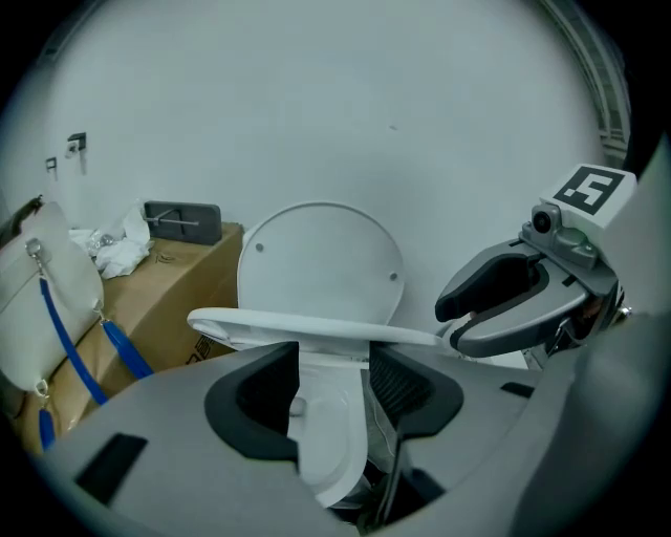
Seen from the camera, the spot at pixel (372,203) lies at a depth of 47 centimeters.
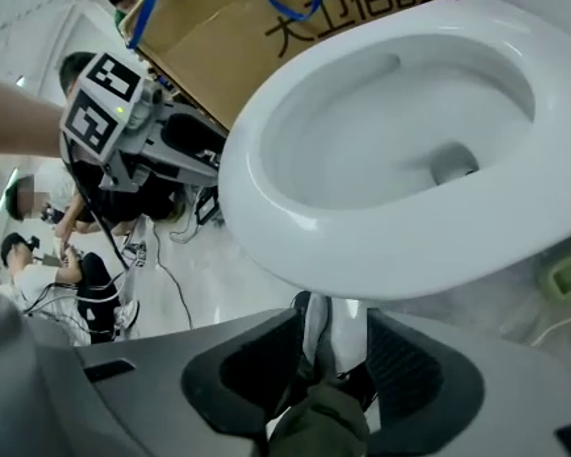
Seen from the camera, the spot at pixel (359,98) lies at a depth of 28 centimeters.
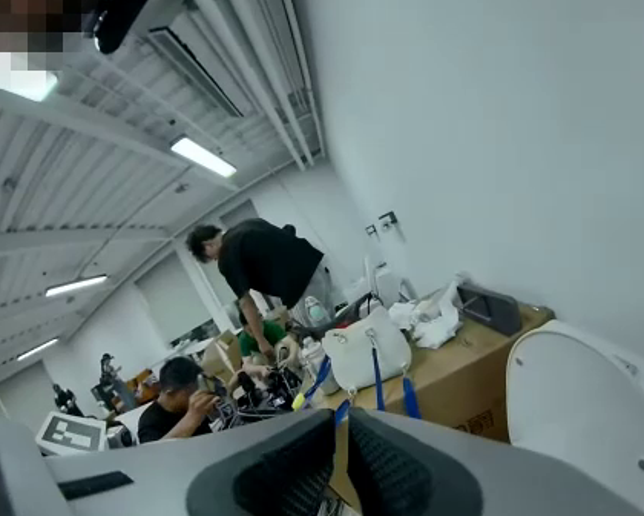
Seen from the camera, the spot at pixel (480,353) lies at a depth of 49 centimeters.
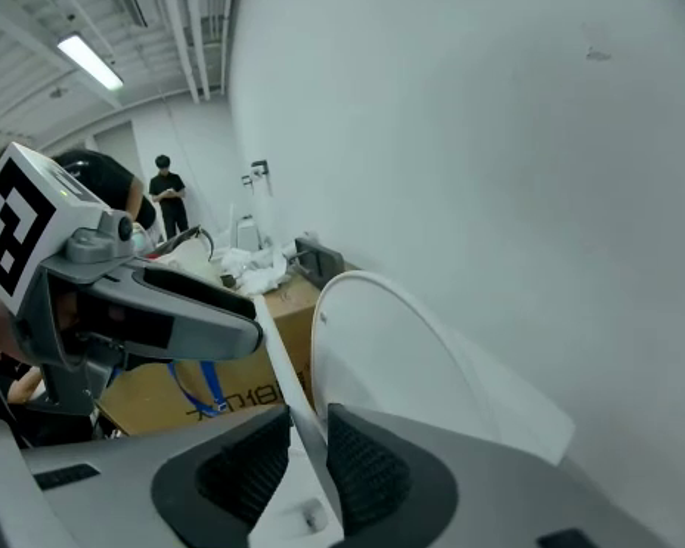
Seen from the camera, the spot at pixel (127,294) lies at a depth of 8 centimeters.
